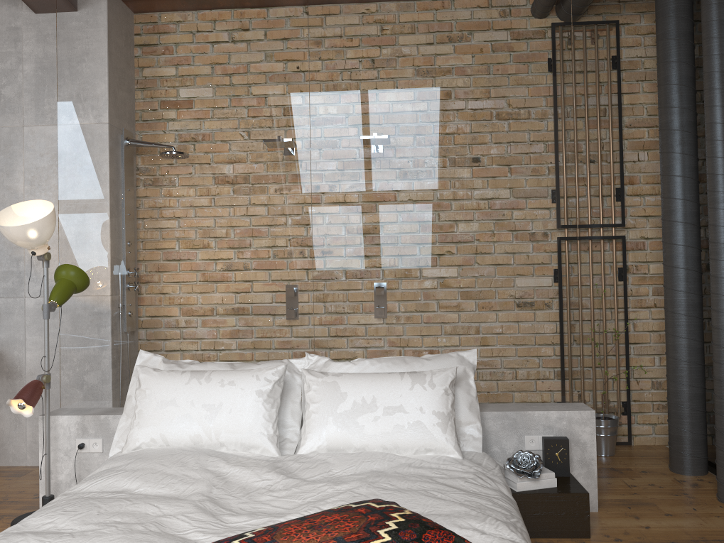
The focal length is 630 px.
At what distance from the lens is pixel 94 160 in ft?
11.4

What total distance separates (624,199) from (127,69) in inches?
127

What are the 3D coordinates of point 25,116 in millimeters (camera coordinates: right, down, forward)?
(-2220, -1023, 4164)

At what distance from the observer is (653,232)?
4.32 metres

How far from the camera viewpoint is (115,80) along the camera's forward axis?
3482 mm

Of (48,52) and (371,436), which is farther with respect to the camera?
(48,52)

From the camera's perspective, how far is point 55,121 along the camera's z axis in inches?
163

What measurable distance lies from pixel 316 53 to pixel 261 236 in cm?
104

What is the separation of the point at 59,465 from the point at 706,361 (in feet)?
12.2

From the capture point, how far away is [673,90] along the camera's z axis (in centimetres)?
368

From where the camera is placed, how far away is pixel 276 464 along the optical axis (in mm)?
2578

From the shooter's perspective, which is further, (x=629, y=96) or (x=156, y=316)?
(x=629, y=96)

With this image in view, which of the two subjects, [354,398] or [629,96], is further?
[629,96]

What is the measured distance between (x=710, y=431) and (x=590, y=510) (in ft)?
3.93

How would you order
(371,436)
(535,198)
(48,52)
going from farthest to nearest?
(48,52), (535,198), (371,436)

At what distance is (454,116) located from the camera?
11.1 feet

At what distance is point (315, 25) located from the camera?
3423mm

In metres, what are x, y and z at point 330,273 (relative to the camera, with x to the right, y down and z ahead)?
(-0.17, 0.01, 3.39)

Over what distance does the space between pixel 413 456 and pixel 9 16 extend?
12.7ft

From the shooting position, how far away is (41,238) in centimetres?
294

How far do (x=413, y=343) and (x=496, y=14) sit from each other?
1.82m

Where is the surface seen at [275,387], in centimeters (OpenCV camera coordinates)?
(-40, 53, 289)

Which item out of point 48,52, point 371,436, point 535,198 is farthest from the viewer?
point 48,52
